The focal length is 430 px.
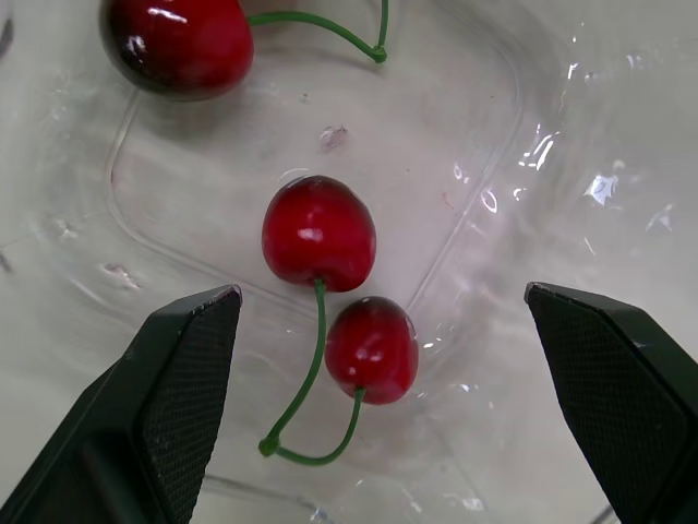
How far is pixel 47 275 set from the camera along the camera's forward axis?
119 millimetres

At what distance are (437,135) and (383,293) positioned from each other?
5.4 centimetres

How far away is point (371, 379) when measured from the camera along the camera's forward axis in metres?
0.120

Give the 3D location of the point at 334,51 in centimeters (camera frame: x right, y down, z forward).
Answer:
(-0.5, -6.0, 12.1)

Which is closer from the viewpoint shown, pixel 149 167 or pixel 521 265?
pixel 149 167

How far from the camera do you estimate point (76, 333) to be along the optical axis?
0.125m

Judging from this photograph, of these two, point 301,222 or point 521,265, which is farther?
point 521,265

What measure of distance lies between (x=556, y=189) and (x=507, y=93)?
39 mm

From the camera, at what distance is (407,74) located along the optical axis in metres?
0.129

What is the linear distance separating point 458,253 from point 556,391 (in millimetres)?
65

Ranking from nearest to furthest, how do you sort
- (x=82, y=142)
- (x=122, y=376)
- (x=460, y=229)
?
(x=122, y=376) < (x=82, y=142) < (x=460, y=229)

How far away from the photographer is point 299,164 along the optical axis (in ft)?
0.419

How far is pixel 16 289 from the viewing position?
11.8cm

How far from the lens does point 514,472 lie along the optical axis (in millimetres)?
175

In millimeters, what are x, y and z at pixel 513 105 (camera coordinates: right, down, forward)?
(53, -52, 139)

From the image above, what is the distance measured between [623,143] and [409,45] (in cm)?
8.7

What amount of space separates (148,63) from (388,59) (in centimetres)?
6.8

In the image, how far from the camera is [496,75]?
13.6cm

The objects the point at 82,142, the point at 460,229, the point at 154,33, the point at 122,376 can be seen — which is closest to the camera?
the point at 122,376

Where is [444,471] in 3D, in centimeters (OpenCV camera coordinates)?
(3.7, 8.2, 16.7)

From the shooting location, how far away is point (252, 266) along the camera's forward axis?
5.16 inches

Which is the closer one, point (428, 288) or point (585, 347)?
point (585, 347)

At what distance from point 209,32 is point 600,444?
111mm
